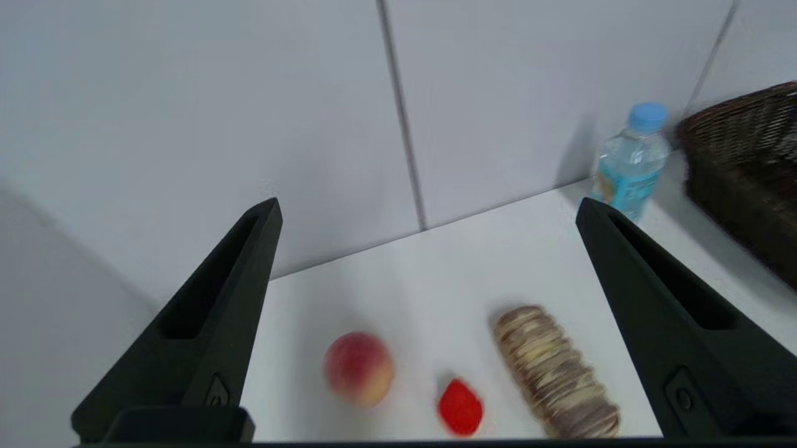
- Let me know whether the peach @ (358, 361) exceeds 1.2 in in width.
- yes
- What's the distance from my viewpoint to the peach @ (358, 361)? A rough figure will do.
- 16 in
